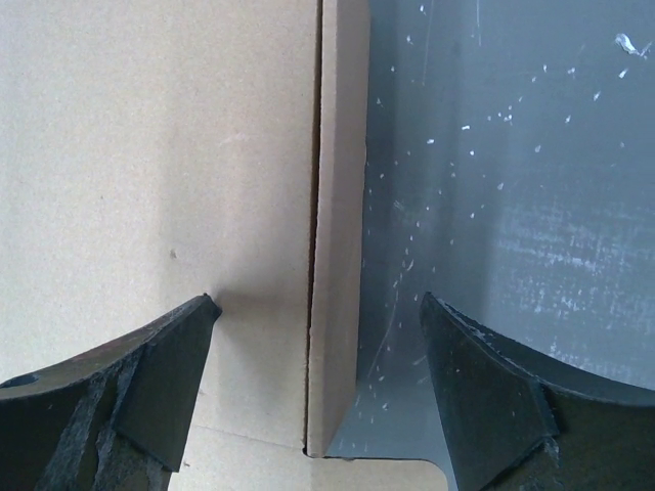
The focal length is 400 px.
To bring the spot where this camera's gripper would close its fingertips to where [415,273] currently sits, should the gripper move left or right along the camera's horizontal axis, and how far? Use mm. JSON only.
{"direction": "right", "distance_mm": 45}

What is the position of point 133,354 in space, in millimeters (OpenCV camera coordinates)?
(-43, 23, 89)

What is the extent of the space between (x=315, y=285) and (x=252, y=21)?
93 millimetres

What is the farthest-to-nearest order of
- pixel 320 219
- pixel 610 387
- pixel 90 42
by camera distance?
pixel 90 42 → pixel 320 219 → pixel 610 387

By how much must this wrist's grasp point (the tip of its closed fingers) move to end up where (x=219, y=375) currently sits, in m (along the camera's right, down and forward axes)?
(-0.037, 0.028, 0.003)

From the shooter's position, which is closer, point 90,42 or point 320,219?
point 320,219

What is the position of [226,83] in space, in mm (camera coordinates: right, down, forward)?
(-36, -58, 141)

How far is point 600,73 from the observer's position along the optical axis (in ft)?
0.52

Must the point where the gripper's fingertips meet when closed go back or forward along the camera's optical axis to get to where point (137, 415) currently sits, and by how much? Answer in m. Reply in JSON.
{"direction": "back", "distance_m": 0.062}

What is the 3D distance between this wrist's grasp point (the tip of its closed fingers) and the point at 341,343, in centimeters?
2.5

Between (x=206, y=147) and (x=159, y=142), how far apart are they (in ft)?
0.07

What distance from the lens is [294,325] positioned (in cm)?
14.1

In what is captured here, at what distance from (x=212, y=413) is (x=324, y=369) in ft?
0.17

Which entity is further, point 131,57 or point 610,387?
point 131,57

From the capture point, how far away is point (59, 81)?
165 mm

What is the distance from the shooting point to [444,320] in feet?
0.40

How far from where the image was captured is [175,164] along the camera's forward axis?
5.92 inches

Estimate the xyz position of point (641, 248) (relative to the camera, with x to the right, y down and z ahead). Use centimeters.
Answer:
(12.6, 0.0, 15.9)

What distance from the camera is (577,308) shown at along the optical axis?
168 millimetres

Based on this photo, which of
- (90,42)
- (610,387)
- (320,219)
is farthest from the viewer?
(90,42)

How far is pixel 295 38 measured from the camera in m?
0.13

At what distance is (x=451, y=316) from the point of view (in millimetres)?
119

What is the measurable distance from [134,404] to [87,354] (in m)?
0.02

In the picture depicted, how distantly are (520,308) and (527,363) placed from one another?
0.323 feet

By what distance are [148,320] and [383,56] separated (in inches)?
6.09

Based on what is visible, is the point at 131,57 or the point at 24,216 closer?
the point at 131,57

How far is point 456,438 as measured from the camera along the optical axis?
11.1cm
